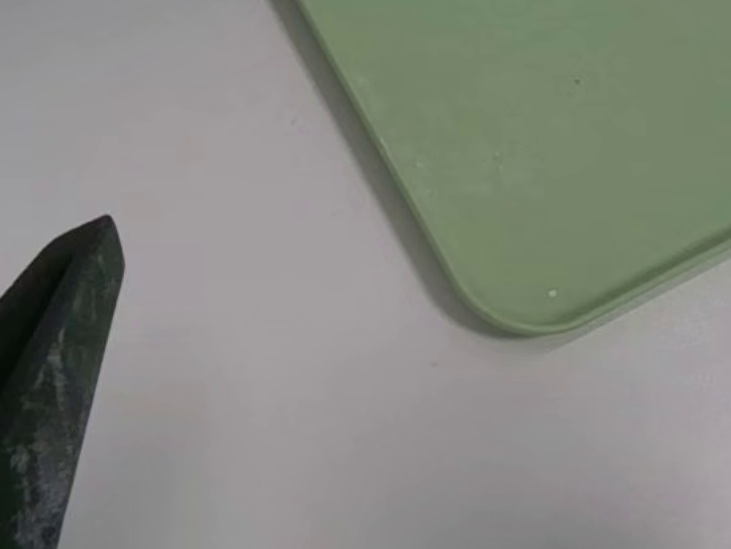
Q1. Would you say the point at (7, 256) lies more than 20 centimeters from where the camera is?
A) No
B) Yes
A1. B

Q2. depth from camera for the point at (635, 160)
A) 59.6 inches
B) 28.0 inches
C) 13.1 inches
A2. C

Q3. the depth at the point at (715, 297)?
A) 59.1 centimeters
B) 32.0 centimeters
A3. B

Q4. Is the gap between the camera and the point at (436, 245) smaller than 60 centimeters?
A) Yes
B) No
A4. A

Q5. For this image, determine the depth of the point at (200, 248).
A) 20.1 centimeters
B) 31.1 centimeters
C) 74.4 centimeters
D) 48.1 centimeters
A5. B

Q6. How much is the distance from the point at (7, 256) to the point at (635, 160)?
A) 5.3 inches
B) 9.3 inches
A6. B

